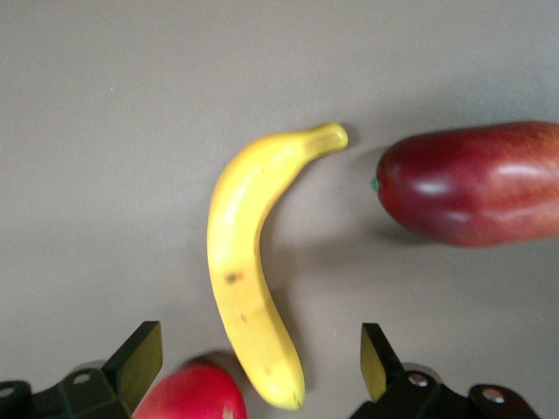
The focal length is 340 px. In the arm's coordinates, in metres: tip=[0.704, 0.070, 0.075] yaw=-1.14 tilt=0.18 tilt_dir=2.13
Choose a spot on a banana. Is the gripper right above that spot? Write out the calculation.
Banana: pixel (244, 262)
Going straight down, the gripper lands at: (287, 287)
Error right in the image ≈ -0.021 m
Error up in the image ≈ 0.027 m
Image right, in the arm's axes = (cos(yaw), sin(yaw)) = (cos(-1.14), sin(-1.14)) = (0.418, -0.909)
Image up, in the arm's axes = (-sin(yaw), cos(yaw)) = (0.909, 0.418)
Move = error right · image right + error up · image up = -0.021 · (0.418, -0.909) + 0.027 · (0.909, 0.418) = (0.016, 0.030) m
Goal = tip + move = (0.704, 0.070) + (0.016, 0.030) = (0.720, 0.100) m
Distance to move = √(0.016² + 0.030²) = 0.034 m
Lined up (within 0.02 m)? 0.034 ≥ 0.02, so no
